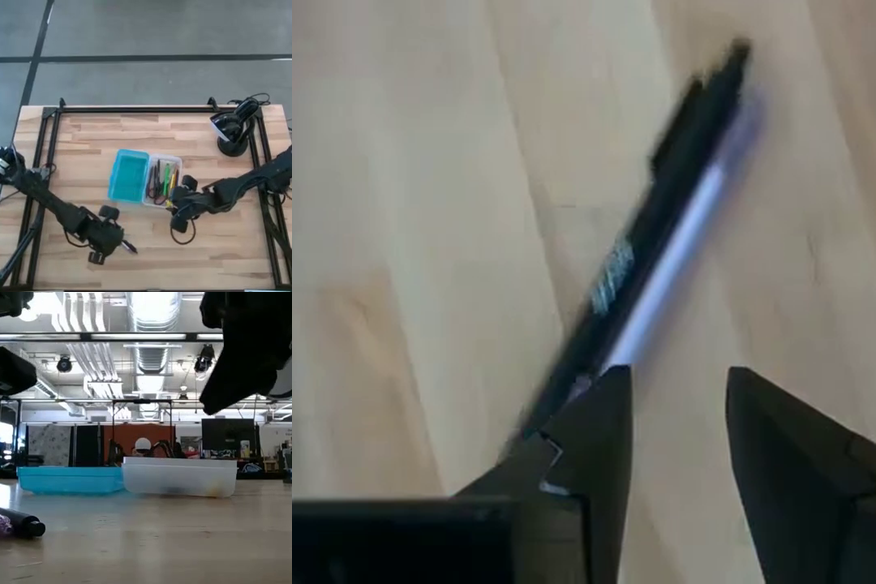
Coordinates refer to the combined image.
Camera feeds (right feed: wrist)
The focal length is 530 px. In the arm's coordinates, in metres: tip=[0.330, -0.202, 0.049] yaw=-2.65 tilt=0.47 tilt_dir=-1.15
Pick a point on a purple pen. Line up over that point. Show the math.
Purple pen: at (675, 260)
Going straight down, the gripper lands at: (664, 380)
Gap right in the image: about 0.003 m
Gap up in the image: about 0.033 m
Image right, in the arm's axes = (cos(yaw), sin(yaw)) = (cos(-2.65), sin(-2.65)) = (-0.882, -0.472)
Image up, in the arm's axes = (-sin(yaw), cos(yaw)) = (0.472, -0.882)
Move = gap right * image right + gap up * image up = 0.003 * (-0.882, -0.472) + 0.033 * (0.472, -0.882) = (0.013, -0.031) m
Goal = tip + move = (0.330, -0.202) + (0.013, -0.031) = (0.343, -0.233) m
Length of the move = sqrt(0.013^2 + (-0.031)^2) = 0.034 m
Already lined up (within 0.02 m)? 0.034 >= 0.02, so no
